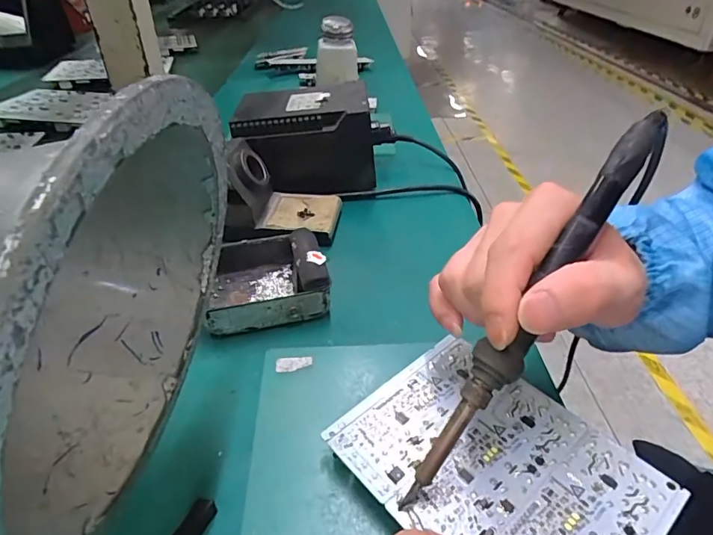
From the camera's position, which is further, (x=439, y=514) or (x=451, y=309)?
(x=451, y=309)

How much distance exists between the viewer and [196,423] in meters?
0.27

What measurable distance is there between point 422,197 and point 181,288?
0.31 metres

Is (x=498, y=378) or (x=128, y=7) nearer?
(x=498, y=378)

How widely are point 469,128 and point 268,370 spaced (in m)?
2.51

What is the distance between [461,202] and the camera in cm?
49.5

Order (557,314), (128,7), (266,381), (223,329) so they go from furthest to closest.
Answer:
(128,7)
(223,329)
(266,381)
(557,314)

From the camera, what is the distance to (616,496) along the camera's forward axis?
20.8cm

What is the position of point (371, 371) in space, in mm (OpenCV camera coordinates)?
(10, 66, 294)

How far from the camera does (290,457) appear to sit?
248 mm

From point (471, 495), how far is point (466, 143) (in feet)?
8.05

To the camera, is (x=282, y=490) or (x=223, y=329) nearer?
(x=282, y=490)

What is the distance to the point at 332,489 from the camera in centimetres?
23.2

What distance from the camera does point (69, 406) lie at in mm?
204

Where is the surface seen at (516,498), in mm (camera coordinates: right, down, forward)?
(72, 105, 210)

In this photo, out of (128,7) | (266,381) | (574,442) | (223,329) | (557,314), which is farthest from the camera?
(128,7)

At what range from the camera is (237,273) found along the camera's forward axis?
379 mm

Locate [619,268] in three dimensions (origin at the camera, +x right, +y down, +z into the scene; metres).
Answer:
(0.111, 0.000, 0.196)

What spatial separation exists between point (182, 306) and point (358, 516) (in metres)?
0.14

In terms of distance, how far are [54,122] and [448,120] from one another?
88.12 inches

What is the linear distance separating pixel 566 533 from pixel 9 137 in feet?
2.31

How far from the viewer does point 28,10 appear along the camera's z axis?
99.8 cm

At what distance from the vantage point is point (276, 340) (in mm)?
319
